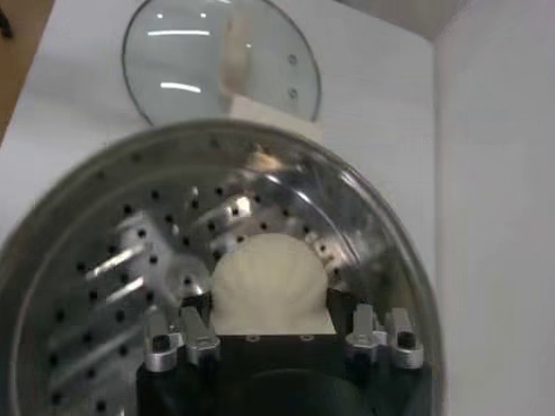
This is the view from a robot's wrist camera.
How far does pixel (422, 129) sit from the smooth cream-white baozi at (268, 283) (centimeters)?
About 49.8 cm
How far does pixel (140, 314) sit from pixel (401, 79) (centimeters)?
About 56.6 cm
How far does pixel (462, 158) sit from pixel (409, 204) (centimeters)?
About 10.3 cm
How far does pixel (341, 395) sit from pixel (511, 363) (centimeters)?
About 41.1 cm
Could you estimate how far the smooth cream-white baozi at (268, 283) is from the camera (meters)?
About 0.228 m
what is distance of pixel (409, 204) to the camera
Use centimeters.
About 57.8 cm
